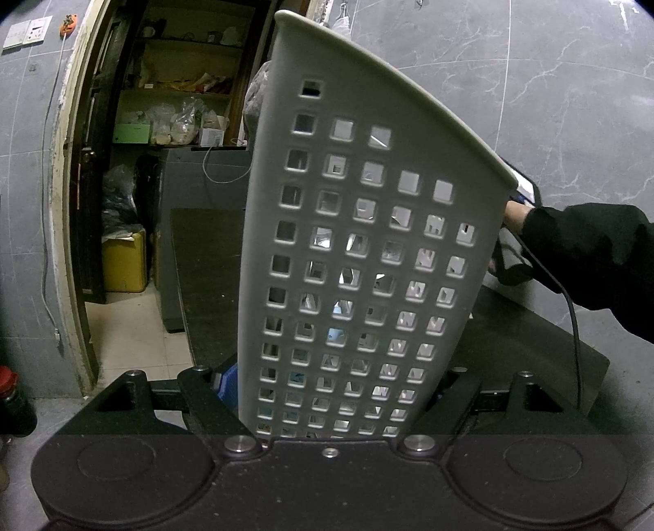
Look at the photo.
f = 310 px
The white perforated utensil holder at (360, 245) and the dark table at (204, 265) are 11.2 inches apart.
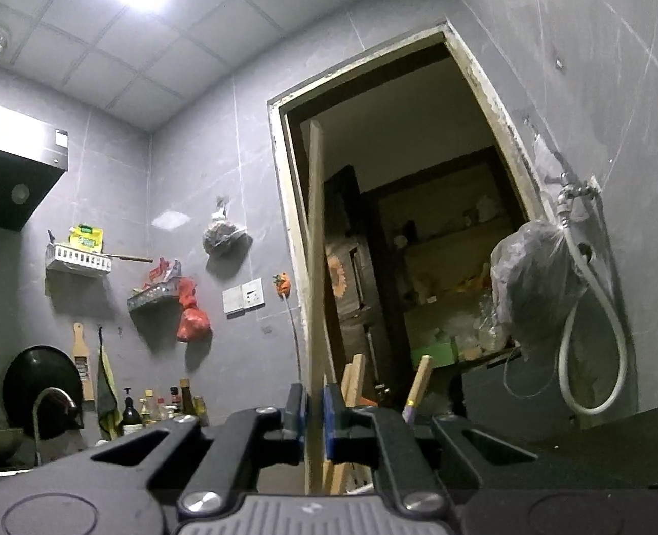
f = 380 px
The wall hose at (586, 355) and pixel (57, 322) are 60.5 inches apart.
